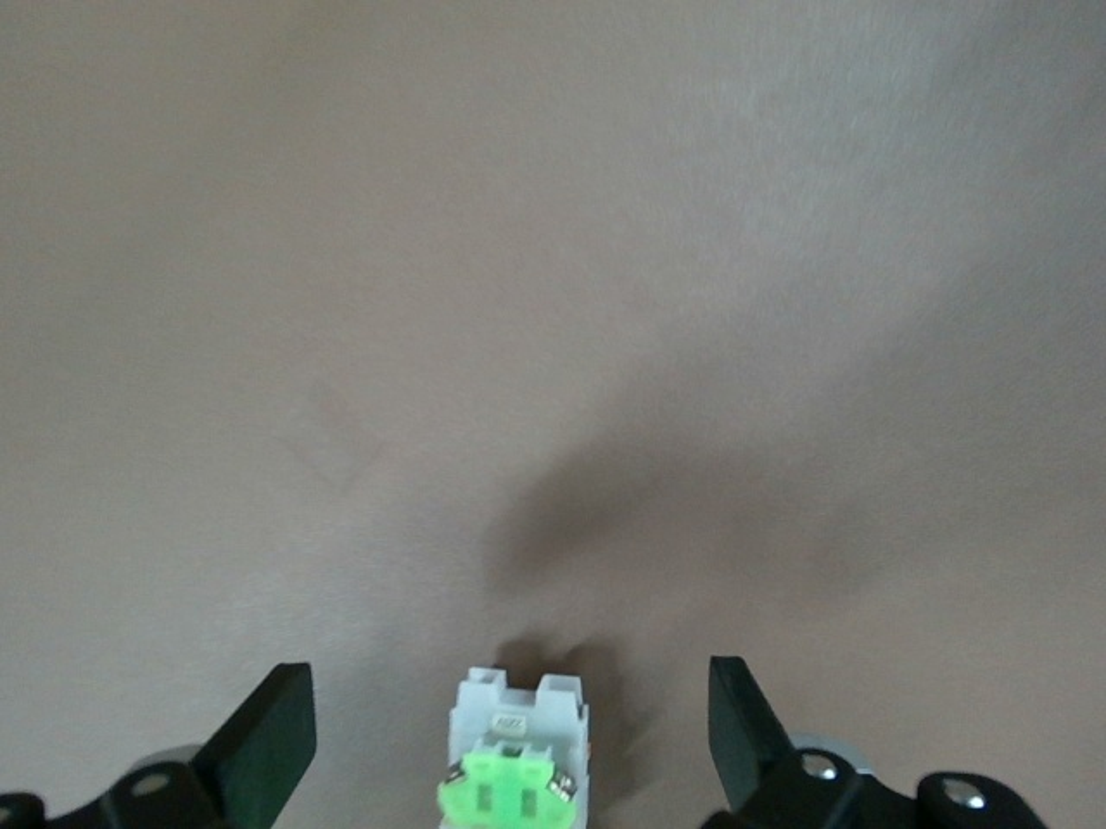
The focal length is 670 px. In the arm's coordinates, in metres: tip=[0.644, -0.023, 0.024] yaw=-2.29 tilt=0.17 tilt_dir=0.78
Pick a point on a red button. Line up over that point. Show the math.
Red button: pixel (515, 764)
Spot straight below the gripper: (541, 627)
Gap right in the picture ≈ -0.002 m
Gap up in the picture ≈ -0.027 m
Picture right, in the arm's axes = (cos(yaw), sin(yaw)) = (cos(-2.29), sin(-2.29)) = (-0.659, -0.752)
Picture up, in the arm's axes = (-sin(yaw), cos(yaw)) = (0.752, -0.659)
Move = gap right · picture right + gap up · picture up = -0.002 · (-0.659, -0.752) + (-0.027) · (0.752, -0.659) = (-0.019, 0.019) m
Goal = tip + move = (0.644, -0.023) + (-0.019, 0.019) = (0.625, -0.004) m
Length of the move = √((-0.019)² + 0.019²) = 0.027 m
Lined up before moving (within 0.02 m)? 0.027 ≥ 0.02, so no
